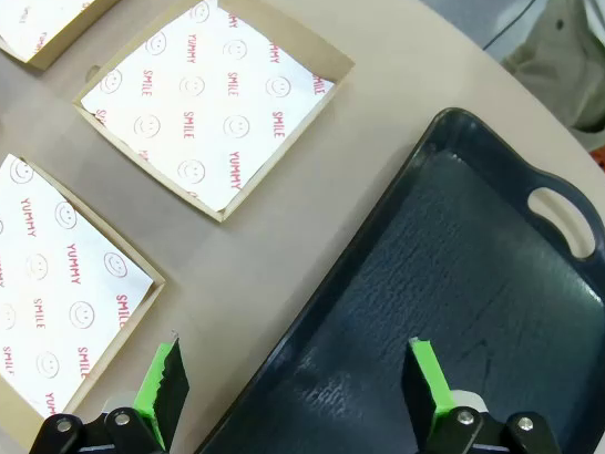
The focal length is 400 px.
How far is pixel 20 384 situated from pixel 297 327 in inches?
7.48

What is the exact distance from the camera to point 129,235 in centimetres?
23.9

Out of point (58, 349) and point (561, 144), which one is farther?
point (561, 144)

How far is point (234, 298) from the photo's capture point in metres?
0.242

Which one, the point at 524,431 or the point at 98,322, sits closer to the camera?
the point at 524,431

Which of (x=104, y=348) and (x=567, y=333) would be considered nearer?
(x=104, y=348)

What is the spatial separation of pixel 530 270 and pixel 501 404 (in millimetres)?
105

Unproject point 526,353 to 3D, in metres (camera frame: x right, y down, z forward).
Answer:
(0.173, 0.096, 0.266)

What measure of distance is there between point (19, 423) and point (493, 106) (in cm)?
42.9

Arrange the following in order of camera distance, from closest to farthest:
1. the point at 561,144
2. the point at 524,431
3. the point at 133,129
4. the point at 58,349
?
the point at 524,431 < the point at 58,349 < the point at 133,129 < the point at 561,144

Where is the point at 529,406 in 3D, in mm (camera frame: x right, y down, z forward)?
(179, 138, 258)

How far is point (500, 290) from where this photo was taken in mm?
271

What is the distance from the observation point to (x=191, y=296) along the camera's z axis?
0.238 meters

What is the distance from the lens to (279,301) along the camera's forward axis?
0.805ft

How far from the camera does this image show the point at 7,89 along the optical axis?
24.0cm

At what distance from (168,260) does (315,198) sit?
102mm

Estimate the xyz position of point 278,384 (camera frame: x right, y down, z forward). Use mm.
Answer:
(-14, 96, 231)

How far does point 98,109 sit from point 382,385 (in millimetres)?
265

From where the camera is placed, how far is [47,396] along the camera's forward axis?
0.207 meters

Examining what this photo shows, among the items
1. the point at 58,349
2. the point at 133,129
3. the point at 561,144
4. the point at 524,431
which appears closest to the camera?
the point at 524,431

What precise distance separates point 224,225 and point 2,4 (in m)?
0.299

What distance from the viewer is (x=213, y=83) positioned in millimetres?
266

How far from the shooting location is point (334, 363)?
240 mm
